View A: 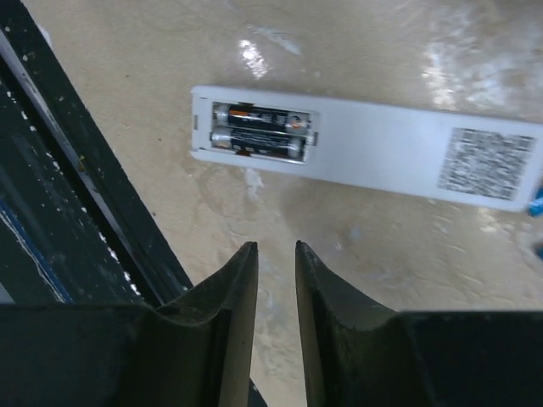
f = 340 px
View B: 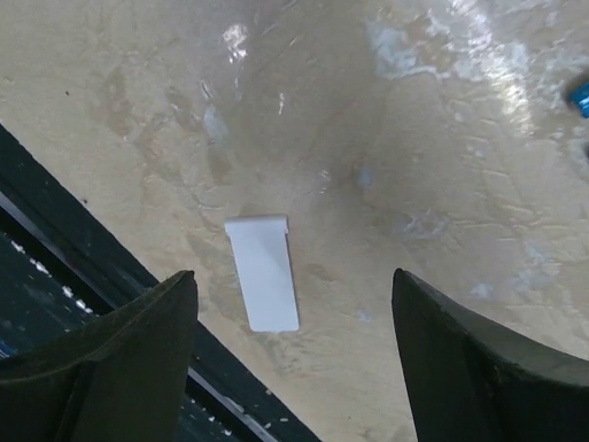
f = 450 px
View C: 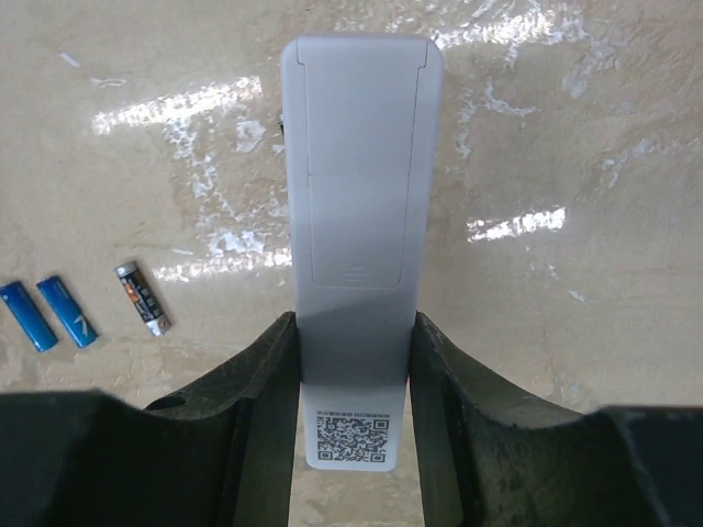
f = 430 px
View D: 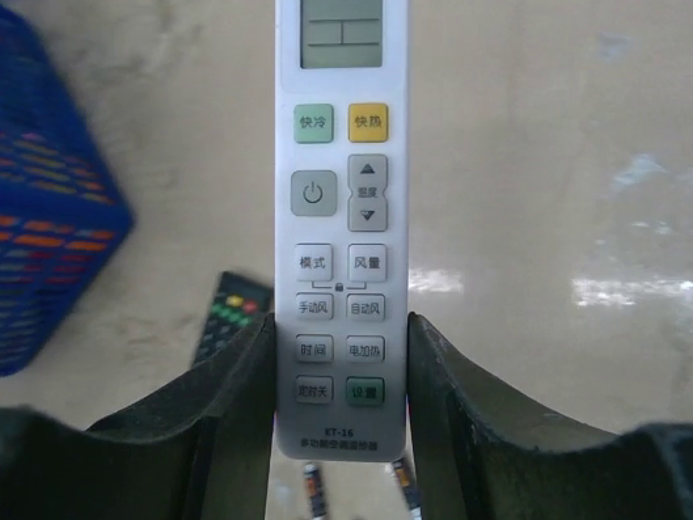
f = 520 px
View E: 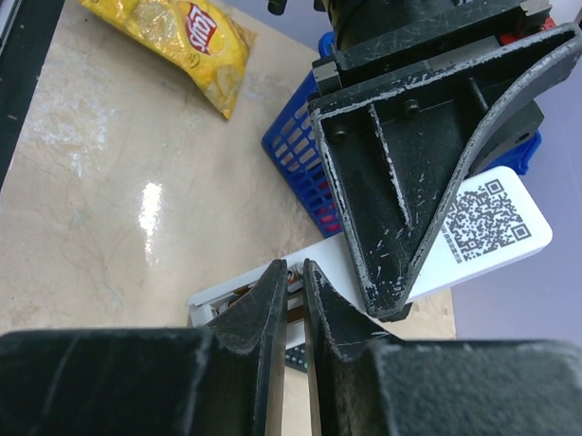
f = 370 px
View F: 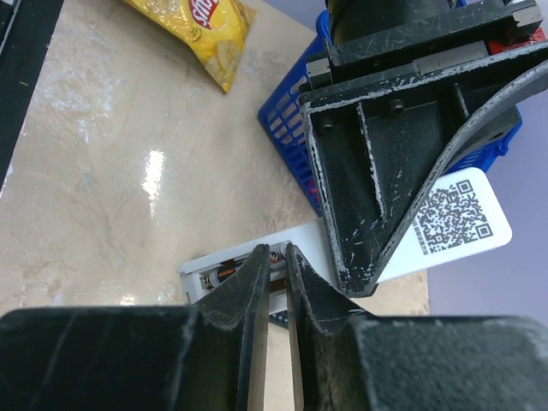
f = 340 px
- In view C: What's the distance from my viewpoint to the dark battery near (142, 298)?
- 0.227 m
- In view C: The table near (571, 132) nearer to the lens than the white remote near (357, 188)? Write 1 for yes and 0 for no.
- 0
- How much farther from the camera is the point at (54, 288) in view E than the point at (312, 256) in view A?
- 0.243 m
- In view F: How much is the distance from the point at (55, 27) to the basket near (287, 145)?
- 0.323 m
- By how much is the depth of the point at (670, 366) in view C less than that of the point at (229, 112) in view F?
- 0.293 m
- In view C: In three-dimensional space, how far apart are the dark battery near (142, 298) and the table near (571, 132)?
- 0.221 m
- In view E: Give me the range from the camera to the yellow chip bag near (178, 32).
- 0.462 m
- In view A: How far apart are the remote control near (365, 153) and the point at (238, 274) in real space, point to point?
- 0.075 m
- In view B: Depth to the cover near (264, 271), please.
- 0.203 m
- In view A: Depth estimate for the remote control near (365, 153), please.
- 0.140 m
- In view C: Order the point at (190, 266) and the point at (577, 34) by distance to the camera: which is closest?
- The point at (577, 34)
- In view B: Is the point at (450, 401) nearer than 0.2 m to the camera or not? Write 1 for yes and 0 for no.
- 1
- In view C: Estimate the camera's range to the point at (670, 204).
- 0.183 m
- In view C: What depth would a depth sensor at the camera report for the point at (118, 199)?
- 0.217 m
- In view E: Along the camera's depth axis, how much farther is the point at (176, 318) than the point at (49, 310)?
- 0.061 m
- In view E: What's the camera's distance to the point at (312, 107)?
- 0.148 m
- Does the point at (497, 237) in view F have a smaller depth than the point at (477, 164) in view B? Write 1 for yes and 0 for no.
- 1
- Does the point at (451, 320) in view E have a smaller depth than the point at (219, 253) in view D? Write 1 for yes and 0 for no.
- 0
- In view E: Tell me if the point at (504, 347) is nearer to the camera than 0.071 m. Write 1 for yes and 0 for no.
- 1
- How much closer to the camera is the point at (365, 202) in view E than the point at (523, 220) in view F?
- 0.421 m
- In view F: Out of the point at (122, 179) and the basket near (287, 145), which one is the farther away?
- The basket near (287, 145)
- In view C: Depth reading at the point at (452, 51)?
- 0.172 m
